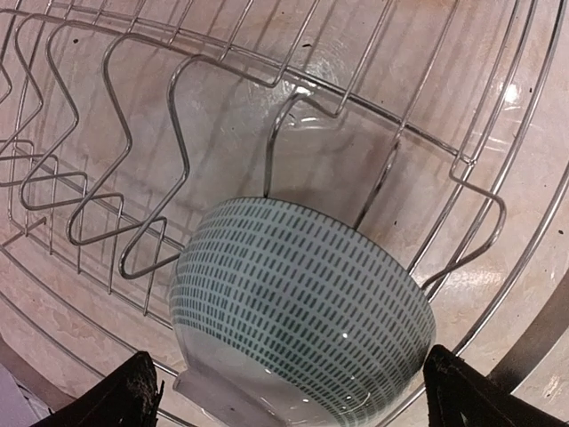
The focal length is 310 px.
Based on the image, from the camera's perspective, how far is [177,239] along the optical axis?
0.650 ft

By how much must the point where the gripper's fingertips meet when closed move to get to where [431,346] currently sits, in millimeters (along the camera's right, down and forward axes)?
(50, -4, 2)

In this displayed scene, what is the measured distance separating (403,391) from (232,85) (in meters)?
0.17

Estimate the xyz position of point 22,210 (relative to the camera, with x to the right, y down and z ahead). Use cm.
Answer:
(-24.3, -0.4, 21.9)

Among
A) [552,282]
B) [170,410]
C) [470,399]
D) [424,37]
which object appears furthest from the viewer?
[170,410]

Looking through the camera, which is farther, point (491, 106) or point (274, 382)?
point (491, 106)

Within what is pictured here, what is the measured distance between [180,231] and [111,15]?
0.16 metres

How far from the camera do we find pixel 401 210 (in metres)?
0.17

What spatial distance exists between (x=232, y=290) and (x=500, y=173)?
0.543 ft

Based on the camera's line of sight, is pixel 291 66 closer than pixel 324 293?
No

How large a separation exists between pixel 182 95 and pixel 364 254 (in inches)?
5.72

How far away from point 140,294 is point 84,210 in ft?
0.25

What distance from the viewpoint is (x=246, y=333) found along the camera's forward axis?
0.08 metres

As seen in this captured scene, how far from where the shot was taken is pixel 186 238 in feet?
0.65

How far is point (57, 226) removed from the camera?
8.47 inches

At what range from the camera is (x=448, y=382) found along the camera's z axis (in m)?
0.08

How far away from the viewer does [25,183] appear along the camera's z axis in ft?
0.69

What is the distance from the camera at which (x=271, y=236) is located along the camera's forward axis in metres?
0.09

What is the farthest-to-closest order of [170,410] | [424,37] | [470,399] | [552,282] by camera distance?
[170,410] > [552,282] > [424,37] > [470,399]

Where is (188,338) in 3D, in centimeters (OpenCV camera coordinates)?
(-3.0, 3.9, 9.0)

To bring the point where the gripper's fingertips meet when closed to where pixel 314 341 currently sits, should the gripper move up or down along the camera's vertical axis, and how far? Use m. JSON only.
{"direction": "up", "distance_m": 0.018}

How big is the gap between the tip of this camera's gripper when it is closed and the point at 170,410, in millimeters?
247

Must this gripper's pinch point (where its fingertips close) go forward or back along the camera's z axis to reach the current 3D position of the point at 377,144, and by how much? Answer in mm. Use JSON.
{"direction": "forward", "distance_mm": 70}

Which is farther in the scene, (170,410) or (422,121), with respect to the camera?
(170,410)

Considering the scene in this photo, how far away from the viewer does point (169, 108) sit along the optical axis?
0.564 feet

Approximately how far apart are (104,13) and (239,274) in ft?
0.68

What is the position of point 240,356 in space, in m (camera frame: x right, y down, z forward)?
(-0.012, 0.039, 0.080)
